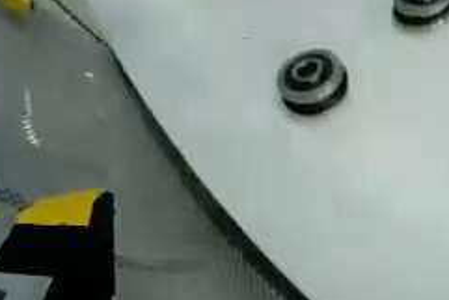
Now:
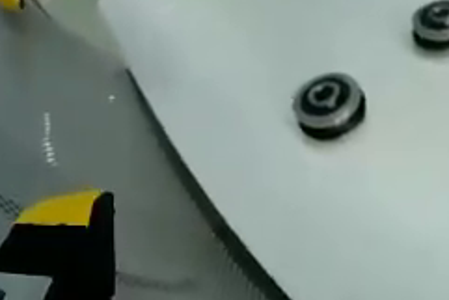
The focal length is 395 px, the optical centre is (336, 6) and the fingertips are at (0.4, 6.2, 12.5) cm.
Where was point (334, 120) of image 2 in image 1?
[317, 95]
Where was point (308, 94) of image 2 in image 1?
[291, 69]
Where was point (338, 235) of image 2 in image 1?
[325, 209]
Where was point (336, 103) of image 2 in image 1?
[319, 79]
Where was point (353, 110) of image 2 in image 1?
[336, 86]
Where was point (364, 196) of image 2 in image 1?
[349, 170]
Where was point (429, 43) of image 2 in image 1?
[409, 19]
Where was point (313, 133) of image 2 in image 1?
[297, 108]
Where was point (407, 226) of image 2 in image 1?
[392, 200]
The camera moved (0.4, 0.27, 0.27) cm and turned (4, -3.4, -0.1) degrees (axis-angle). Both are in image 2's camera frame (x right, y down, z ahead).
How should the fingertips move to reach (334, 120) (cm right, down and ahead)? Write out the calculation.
Same point in image 1: (317, 95)
Lens distortion: small
Without the rotation = (317, 95) rotated by (-4, 3.4, 0.1) degrees = (340, 124)
Shift in x = 340 − 334 = 6 px, too small to triangulate
Estimated depth ≈ 21.4 cm
Right of the camera ≈ -0.1 cm
Down from the camera ≈ 6.4 cm
Offset = (right, down, depth) − fingertips = (-0.1, 6.4, 21.4) − (0.4, 6.2, 12.5) = (-0.5, 0.2, 8.9) cm
Would the fingertips close on that exact spot? no
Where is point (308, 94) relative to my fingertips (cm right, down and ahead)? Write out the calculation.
Same point in image 1: (291, 69)
Lens distortion: small
Without the rotation = (291, 69) rotated by (-4, 3.4, 0.1) degrees = (314, 97)
Shift in x = 314 − 308 = 6 px, too small to triangulate
Estimated depth ≈ 23.5 cm
Right of the camera = (x − centre x) × depth / focal length = (308 − 336) × 23.5 / 395 = -1.7 cm
Down from the camera = (y − centre y) × depth / focal length = (94 − 6) × 23.5 / 395 = 5.2 cm
Offset = (right, down, depth) − fingertips = (-1.7, 5.2, 23.5) − (0.4, 6.2, 12.5) = (-2.1, -1.0, 11.0) cm
Would the fingertips close on that exact spot? no
